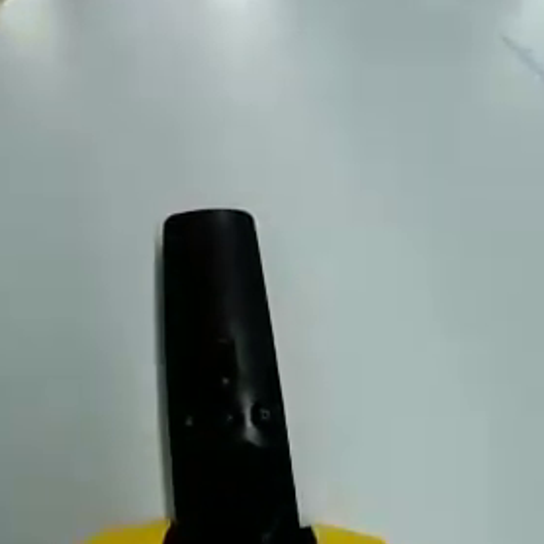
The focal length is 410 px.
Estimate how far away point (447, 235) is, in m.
0.175
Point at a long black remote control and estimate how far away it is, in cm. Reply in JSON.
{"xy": [235, 499], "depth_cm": 11.0}
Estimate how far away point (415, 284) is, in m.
0.163
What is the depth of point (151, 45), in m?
0.256
